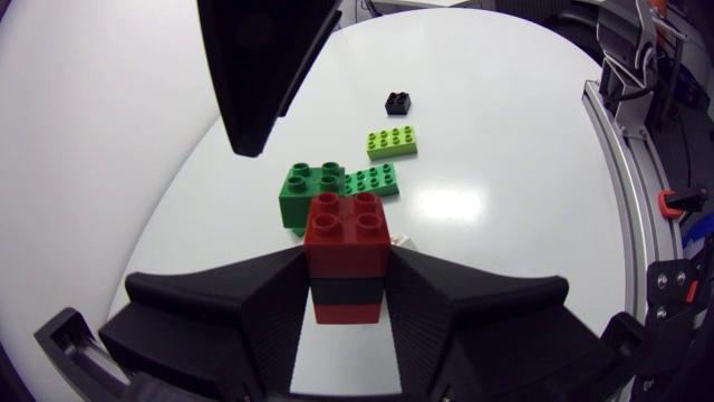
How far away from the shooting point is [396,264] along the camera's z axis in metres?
0.08

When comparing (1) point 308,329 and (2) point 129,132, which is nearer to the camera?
(1) point 308,329

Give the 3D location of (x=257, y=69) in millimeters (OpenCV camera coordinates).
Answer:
(-30, -38, 76)

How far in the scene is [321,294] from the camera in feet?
0.34

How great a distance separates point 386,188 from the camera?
0.910 feet

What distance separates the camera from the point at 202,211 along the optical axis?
1.372 ft

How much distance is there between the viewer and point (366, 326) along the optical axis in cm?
20.6

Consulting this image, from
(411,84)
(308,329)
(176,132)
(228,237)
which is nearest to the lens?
(308,329)

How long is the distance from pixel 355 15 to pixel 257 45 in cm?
132.0

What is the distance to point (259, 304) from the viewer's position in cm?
4.8

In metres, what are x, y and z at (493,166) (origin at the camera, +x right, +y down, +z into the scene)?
(0.169, -0.017, 0.254)

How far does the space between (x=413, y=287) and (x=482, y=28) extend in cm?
64.3

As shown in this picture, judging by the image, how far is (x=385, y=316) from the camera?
0.20 metres

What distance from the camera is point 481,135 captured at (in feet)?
0.94

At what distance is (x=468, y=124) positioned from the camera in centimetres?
30.5

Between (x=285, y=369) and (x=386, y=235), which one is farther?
(x=386, y=235)

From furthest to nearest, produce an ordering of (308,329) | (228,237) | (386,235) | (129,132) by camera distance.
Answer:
(129,132), (228,237), (308,329), (386,235)

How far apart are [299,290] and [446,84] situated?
39.8cm

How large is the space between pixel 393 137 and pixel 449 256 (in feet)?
0.53

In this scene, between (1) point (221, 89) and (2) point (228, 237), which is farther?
(2) point (228, 237)

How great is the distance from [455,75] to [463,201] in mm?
254

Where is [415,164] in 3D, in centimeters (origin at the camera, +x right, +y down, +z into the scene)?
(8.6, -2.1, 30.0)

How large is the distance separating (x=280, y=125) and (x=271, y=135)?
0.03 m
